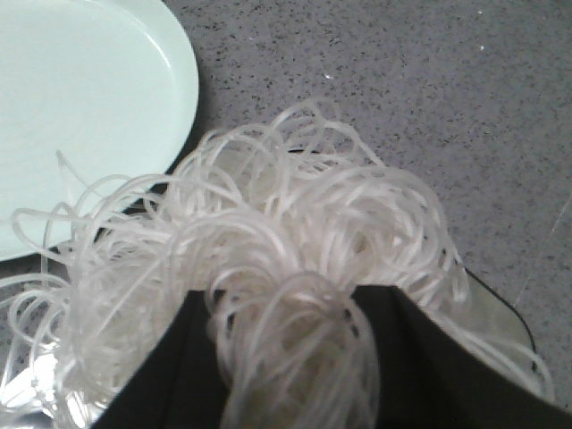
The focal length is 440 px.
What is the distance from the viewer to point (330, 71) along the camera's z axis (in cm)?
26.5

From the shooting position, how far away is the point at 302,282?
10.3 cm

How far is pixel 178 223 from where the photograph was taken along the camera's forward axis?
0.147 m

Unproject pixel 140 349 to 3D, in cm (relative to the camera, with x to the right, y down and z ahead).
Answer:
(-4.2, 4.3, 13.1)

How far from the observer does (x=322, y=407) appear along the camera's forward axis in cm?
7.9

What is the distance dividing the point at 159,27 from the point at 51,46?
56 mm

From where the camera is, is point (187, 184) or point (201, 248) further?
point (187, 184)

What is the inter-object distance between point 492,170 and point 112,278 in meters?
0.215

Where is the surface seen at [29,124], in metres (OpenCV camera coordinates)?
(-0.121, -0.038, 0.212)

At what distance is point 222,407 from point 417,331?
39 mm

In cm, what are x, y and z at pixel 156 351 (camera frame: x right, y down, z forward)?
(-2.4, 2.8, 8.4)

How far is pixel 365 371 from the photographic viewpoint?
83mm

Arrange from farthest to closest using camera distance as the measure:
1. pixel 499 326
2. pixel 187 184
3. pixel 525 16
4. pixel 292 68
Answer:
pixel 525 16 > pixel 292 68 > pixel 499 326 > pixel 187 184

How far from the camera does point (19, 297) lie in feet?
0.581

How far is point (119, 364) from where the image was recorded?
132mm

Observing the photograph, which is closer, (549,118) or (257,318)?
(257,318)

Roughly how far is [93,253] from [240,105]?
0.119m

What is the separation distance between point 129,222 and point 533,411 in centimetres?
12.9

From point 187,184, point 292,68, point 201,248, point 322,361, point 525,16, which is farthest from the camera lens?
point 525,16

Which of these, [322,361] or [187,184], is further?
[187,184]

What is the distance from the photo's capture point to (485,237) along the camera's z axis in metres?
0.237

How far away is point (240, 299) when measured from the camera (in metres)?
0.102
